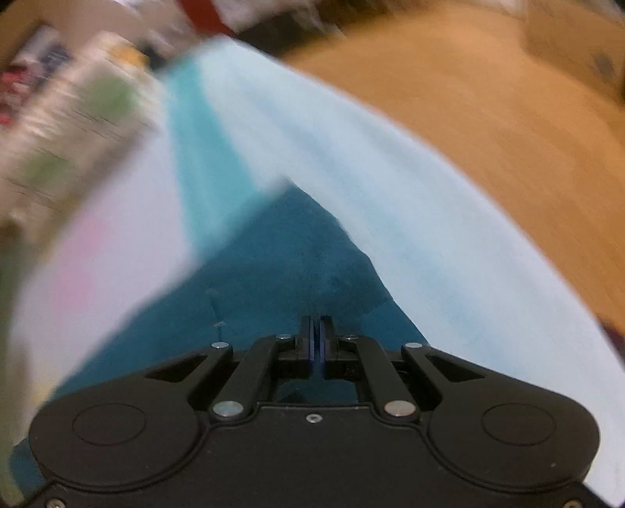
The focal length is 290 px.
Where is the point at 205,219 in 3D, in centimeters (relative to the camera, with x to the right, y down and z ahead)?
(-14.7, -5.9, 35.7)

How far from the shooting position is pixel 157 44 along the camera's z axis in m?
0.784

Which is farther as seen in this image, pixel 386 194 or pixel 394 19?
pixel 394 19

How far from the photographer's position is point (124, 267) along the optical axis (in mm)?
376

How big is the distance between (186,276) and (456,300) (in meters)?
0.291

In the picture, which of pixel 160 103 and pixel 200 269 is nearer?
pixel 200 269

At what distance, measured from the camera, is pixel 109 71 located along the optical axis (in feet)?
1.307

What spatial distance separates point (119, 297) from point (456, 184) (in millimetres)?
461

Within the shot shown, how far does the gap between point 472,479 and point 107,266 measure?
0.520 meters

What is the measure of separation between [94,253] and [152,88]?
0.588 metres

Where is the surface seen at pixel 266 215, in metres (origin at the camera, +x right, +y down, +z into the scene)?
(-0.059, -0.056, 0.325)

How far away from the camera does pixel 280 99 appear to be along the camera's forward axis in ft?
1.462

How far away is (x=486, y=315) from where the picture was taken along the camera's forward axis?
21.0 centimetres

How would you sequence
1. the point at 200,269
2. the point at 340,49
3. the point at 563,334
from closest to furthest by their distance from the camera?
the point at 563,334, the point at 200,269, the point at 340,49

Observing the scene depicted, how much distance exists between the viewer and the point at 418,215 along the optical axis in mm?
271

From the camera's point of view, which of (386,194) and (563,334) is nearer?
(563,334)

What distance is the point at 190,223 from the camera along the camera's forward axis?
1.193ft

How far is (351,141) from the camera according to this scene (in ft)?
1.130

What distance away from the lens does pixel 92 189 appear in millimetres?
553

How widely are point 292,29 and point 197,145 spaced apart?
1.372 m

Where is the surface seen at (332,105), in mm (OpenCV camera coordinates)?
(21, -239, 393)

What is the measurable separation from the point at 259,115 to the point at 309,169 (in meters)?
0.188

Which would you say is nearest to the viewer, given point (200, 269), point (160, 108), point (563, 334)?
point (563, 334)
